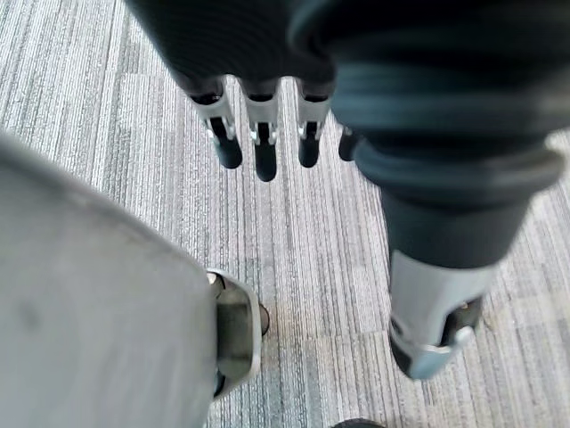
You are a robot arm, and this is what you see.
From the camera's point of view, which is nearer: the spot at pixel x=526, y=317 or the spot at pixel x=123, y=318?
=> The spot at pixel x=123, y=318.
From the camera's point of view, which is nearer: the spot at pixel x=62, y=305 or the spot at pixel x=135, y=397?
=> The spot at pixel x=62, y=305.
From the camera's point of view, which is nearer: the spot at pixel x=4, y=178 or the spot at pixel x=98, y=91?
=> The spot at pixel x=4, y=178.
